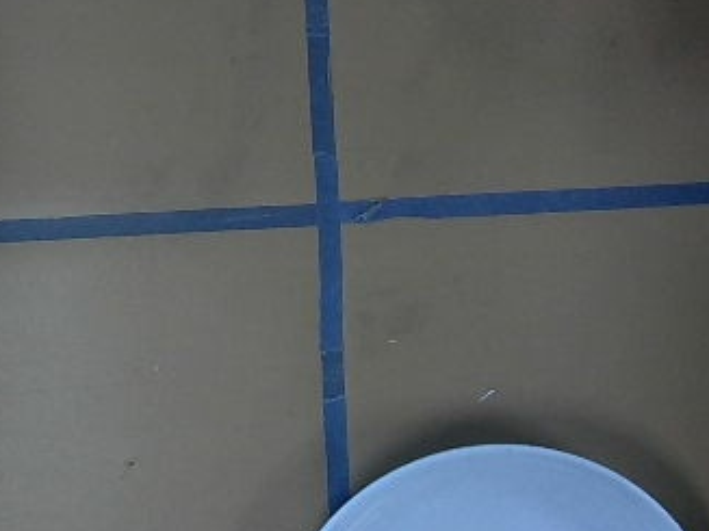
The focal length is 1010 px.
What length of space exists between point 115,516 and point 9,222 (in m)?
0.143

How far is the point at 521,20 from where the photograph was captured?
43.4cm

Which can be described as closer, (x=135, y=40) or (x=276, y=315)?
(x=135, y=40)

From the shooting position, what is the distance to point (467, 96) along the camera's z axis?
438 millimetres

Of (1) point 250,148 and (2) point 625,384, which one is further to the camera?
(2) point 625,384

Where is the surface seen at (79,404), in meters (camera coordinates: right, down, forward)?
(-0.124, 0.062, 0.447)

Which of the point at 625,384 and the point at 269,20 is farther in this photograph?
the point at 625,384

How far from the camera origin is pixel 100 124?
0.425 meters

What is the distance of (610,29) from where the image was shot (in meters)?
0.438

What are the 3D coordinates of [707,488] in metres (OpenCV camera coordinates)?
(0.161, 0.102, 0.481)

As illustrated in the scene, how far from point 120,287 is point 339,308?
3.84 inches

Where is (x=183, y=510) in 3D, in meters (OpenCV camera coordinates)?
(-0.078, 0.112, 0.461)

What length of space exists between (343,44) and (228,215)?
8.9 centimetres

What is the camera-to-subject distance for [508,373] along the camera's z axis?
1.518ft

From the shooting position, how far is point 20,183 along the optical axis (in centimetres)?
42.6

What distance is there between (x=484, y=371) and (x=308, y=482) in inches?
3.70

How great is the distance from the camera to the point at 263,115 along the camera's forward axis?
0.431 meters

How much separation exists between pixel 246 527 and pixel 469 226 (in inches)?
6.73

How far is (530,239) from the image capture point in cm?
45.2

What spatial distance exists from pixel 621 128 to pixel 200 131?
0.182 metres

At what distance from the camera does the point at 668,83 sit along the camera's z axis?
0.445 metres
